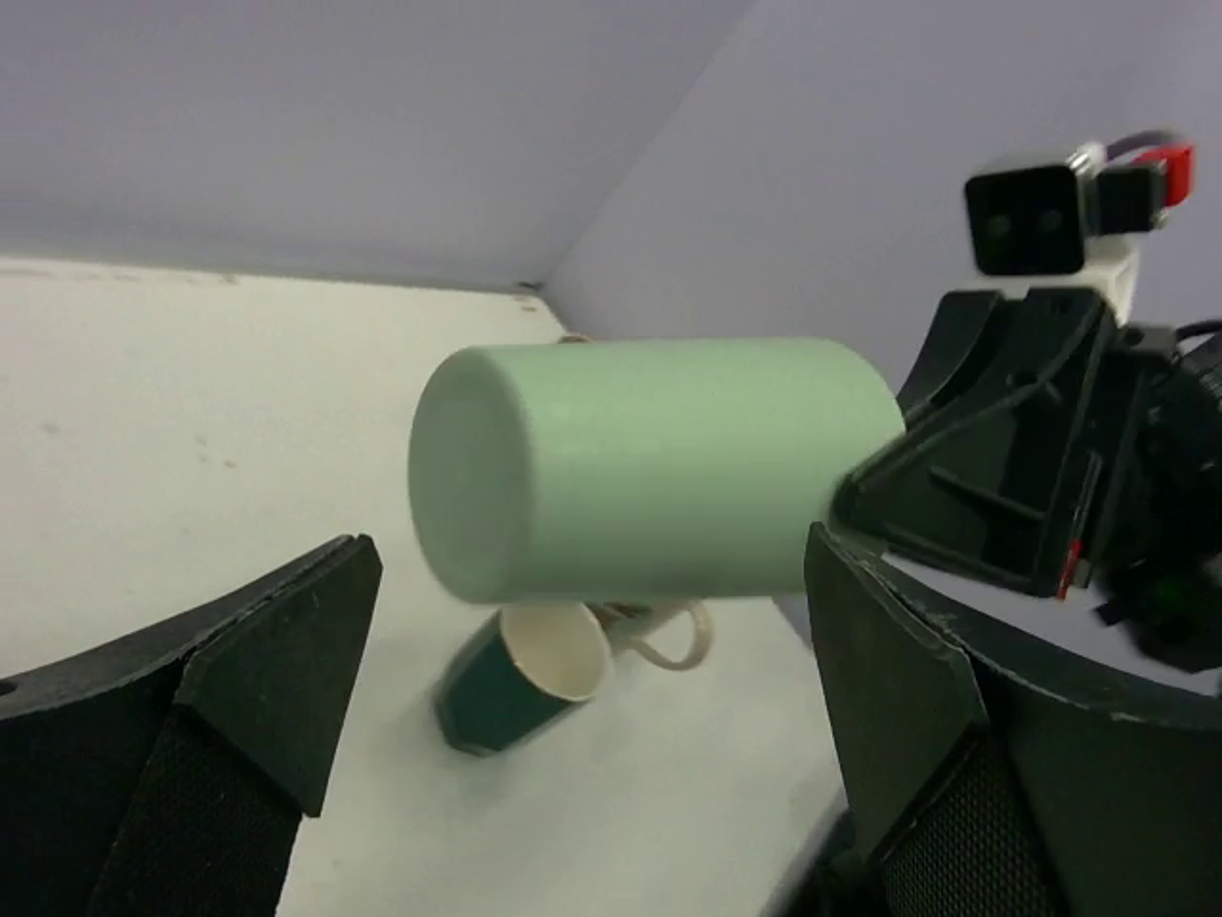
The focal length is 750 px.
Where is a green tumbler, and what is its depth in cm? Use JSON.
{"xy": [621, 469], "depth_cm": 19.2}
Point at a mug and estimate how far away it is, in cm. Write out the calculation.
Location: (537, 660)
Endpoints: (439, 723), (599, 619)
Apparent size = sqrt((599 - 439)**2 + (723 - 619)**2) = 191 px
Physical size ~ 12.7 cm
Distance = focal length * physical size / apparent size = 750 * 12.7 / 191 = 49.9 cm
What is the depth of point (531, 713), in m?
0.461
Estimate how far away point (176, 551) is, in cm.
47.1
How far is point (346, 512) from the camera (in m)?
0.576
